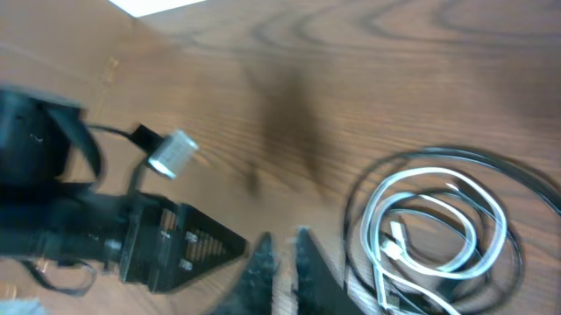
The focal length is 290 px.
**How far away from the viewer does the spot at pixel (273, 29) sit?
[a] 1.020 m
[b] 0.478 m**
[b] 0.478 m

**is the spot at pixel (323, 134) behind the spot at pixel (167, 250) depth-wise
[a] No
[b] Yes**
[b] Yes

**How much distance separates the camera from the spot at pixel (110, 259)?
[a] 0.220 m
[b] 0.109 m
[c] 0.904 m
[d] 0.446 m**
[a] 0.220 m

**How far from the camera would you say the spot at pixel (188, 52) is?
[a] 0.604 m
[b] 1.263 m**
[a] 0.604 m

